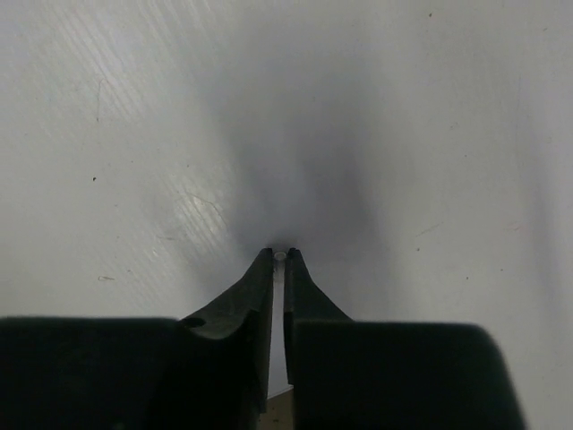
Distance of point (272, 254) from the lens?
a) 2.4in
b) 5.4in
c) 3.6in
b)
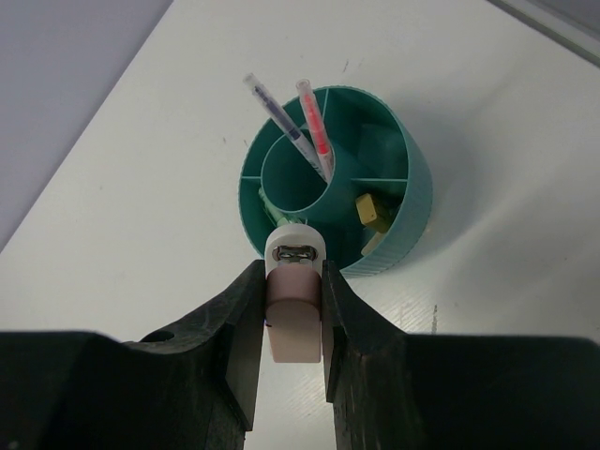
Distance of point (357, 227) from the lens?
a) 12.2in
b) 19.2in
a)
